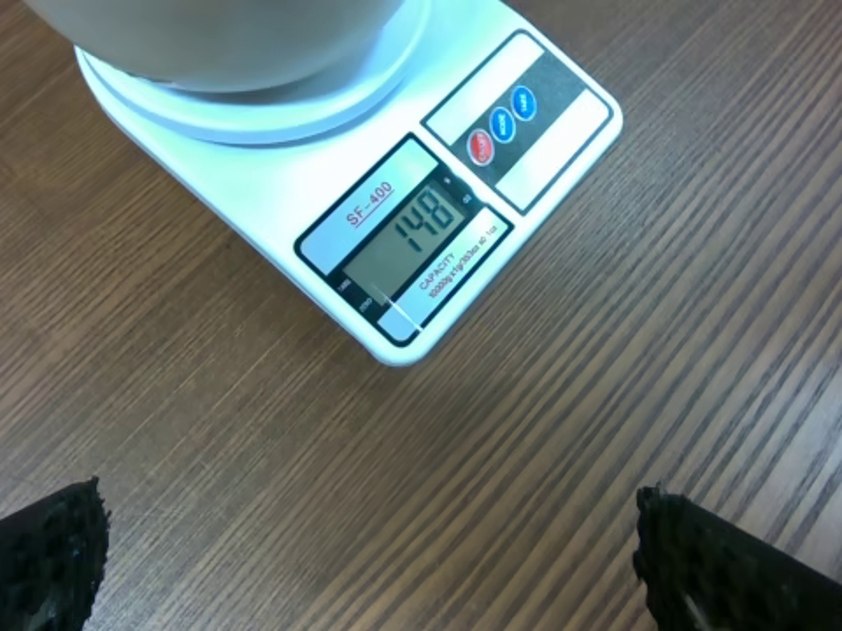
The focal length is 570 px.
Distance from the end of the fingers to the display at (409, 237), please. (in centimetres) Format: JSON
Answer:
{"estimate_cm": 13.5}
